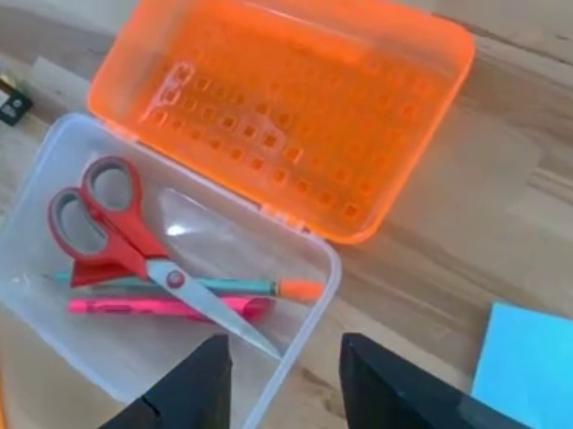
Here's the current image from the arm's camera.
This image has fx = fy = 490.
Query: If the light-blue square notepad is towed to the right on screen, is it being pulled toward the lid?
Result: No.
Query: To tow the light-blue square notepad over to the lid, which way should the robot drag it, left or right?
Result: Left.
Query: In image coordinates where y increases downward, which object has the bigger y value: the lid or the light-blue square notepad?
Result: The light-blue square notepad.
